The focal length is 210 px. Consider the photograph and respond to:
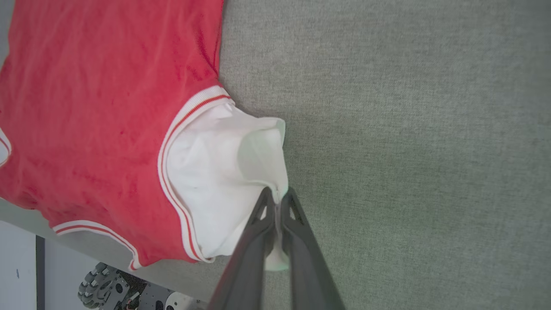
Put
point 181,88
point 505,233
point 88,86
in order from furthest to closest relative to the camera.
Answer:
point 88,86 → point 181,88 → point 505,233

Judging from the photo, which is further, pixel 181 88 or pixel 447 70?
pixel 181 88

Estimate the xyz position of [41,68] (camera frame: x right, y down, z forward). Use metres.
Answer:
(-0.285, -0.125, 0.240)

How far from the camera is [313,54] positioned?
0.164 meters

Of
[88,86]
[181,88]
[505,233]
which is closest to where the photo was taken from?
[505,233]

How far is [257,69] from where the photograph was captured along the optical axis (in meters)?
0.177

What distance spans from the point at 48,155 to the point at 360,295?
0.378 m

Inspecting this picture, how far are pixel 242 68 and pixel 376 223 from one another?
6.47 inches

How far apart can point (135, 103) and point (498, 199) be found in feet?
0.999

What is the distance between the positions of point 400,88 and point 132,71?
9.35 inches

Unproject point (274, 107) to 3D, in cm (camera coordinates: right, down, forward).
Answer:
(-0.2, -5.2, 17.3)

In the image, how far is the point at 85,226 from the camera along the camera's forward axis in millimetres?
248

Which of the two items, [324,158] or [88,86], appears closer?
[324,158]

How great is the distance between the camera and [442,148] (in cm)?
14.3

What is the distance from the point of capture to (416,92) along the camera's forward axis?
146mm

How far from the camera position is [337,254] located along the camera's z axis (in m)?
0.168

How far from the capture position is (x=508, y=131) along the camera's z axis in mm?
132

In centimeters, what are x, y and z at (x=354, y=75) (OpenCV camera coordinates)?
(5.7, -7.1, 15.7)

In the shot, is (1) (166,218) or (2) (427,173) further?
(1) (166,218)

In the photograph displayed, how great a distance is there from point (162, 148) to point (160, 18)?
12.1 centimetres

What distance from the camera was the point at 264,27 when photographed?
17.5 cm

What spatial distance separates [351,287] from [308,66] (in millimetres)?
179

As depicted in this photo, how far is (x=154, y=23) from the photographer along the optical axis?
19.1cm
